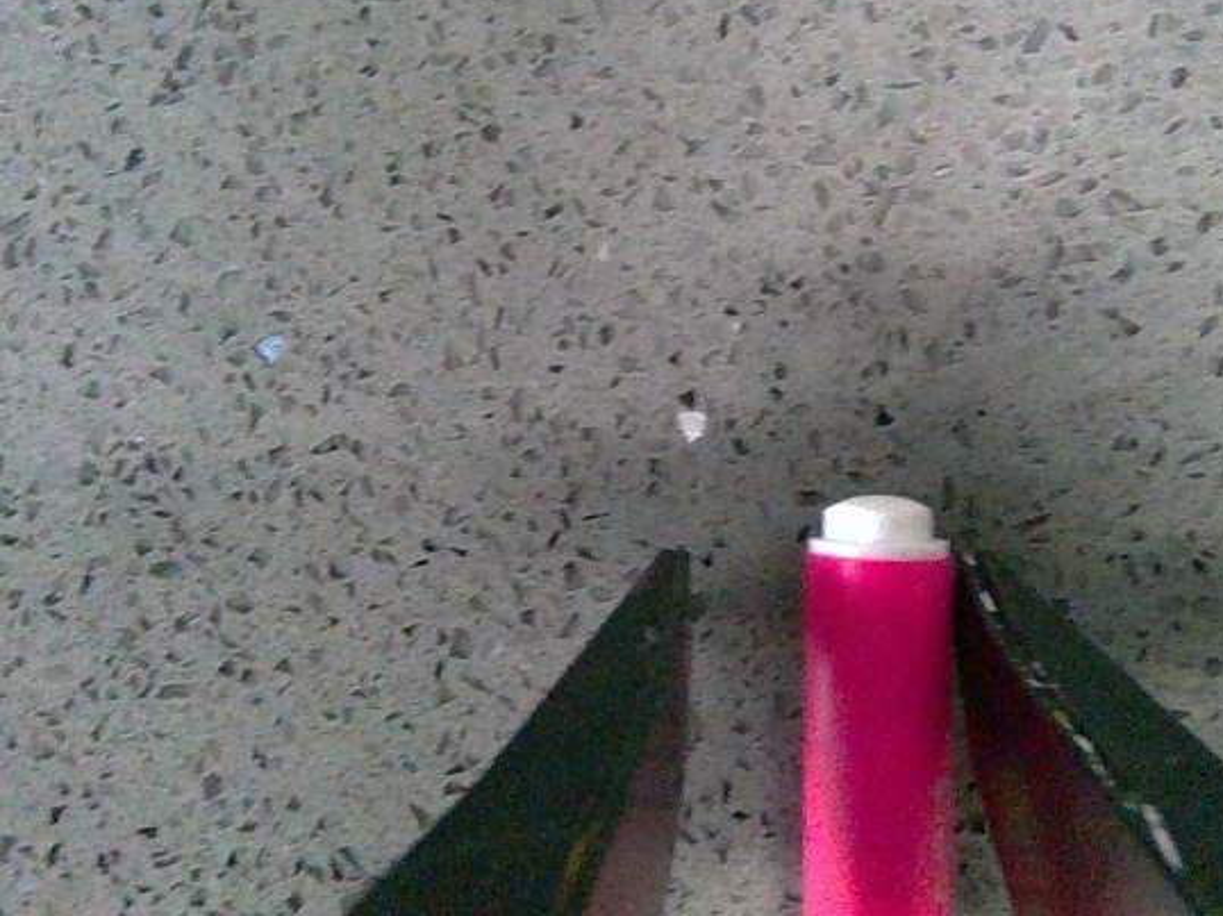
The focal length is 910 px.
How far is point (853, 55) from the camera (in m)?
0.11
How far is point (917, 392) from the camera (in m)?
0.10
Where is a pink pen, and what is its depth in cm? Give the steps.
Pixel: (880, 576)
Edge pixels: (805, 705), (949, 705)
Span in the image = 949 - 805 = 144 px
True span: about 1.4 cm
Distance = focal length * true span / span in the image = 910 * 1.4 / 144 = 8.8 cm
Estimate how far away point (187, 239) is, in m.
0.11
